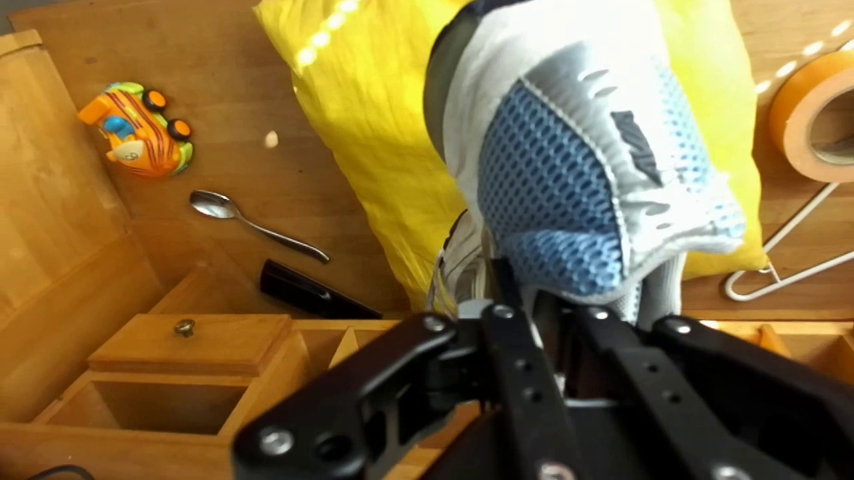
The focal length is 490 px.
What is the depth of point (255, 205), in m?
0.681
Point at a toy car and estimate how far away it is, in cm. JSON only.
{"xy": [143, 131], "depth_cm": 59.6}
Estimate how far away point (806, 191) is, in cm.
54.5
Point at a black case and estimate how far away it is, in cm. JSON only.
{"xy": [313, 293], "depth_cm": 71.5}
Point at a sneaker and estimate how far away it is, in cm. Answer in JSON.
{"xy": [554, 173], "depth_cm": 13.9}
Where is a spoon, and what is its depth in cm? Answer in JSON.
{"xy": [259, 227], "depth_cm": 69.4}
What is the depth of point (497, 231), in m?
0.160
